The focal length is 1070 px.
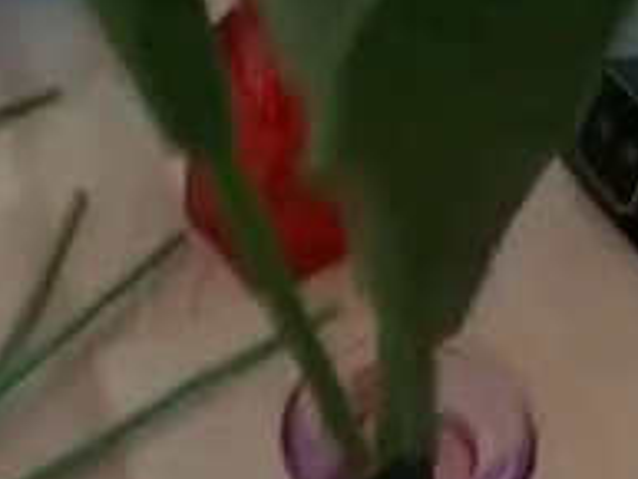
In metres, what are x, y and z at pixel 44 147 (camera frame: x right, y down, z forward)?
(-0.101, -0.034, 0.425)

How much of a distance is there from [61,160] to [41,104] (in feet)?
0.125

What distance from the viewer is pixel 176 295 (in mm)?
367

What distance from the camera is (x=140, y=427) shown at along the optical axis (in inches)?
12.77

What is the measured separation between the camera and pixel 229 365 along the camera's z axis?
1.125ft

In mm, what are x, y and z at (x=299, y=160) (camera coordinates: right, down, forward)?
(-5, -24, 345)

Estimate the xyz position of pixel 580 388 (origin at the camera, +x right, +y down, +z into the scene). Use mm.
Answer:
(84, 48, 336)

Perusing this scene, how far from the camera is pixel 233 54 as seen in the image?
13.23 inches

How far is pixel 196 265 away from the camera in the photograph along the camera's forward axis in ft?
1.237

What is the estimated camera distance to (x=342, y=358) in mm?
344

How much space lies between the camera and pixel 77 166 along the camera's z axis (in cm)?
41.7

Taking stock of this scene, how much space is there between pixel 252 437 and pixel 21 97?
19.5 cm

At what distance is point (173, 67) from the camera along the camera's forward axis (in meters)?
0.109

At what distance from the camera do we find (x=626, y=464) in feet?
1.030
